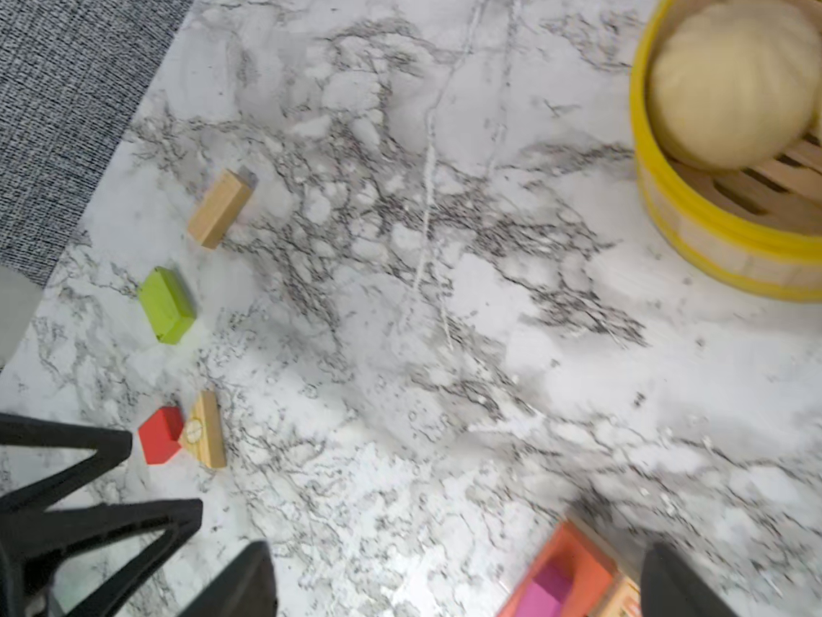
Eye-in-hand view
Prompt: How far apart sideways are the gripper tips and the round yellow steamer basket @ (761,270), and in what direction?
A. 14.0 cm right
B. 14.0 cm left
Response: A

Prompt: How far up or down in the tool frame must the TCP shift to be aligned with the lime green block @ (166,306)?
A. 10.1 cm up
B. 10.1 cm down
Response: B

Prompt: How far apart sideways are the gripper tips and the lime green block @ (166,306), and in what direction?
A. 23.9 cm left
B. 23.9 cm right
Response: A

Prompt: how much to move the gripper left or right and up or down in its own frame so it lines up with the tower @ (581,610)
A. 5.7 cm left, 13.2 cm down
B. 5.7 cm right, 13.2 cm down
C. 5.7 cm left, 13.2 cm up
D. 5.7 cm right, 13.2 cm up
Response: B

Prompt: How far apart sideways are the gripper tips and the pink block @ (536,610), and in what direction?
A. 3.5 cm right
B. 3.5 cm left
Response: A

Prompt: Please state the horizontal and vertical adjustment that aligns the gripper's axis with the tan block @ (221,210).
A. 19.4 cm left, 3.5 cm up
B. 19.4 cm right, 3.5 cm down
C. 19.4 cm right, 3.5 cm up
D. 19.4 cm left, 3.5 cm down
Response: D

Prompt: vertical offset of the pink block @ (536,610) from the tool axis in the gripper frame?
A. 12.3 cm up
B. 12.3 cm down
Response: B

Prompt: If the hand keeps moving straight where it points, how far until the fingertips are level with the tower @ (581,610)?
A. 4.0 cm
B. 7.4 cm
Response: B

